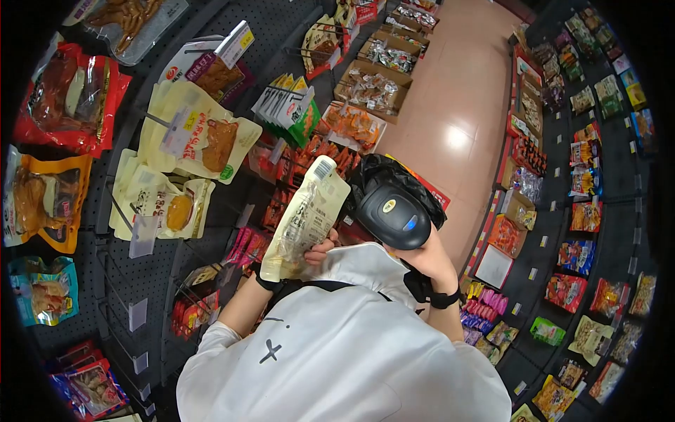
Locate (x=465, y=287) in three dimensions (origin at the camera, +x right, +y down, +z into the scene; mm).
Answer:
(789, 461, 1077)

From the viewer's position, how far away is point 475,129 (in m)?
1.340

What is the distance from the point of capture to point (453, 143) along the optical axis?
1.339 meters

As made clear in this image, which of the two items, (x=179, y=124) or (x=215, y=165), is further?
(x=215, y=165)

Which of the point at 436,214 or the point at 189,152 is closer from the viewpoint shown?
the point at 189,152

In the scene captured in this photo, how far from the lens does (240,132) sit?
380 mm

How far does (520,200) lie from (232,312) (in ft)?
5.583

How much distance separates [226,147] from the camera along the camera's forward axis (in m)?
0.363

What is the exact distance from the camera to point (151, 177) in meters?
0.254

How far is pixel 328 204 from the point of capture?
402 mm

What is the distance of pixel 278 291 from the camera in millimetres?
378

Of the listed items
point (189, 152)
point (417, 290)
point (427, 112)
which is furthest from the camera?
point (427, 112)

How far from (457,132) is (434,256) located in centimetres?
149.1

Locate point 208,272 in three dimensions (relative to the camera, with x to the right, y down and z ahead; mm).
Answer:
(-447, 218, 654)

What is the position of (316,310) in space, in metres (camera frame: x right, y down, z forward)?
(-0.024, 0.129, 0.260)

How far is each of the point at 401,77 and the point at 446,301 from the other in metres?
1.319

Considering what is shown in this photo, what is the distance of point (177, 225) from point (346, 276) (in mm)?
355

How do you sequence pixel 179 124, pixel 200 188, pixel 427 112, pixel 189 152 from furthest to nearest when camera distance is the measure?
pixel 427 112 > pixel 200 188 > pixel 189 152 > pixel 179 124

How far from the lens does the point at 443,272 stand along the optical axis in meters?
0.268

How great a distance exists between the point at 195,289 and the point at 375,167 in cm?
80.3

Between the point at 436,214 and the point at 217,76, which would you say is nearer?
the point at 217,76

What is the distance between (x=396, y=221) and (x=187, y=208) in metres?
0.384

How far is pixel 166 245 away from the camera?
0.475 metres
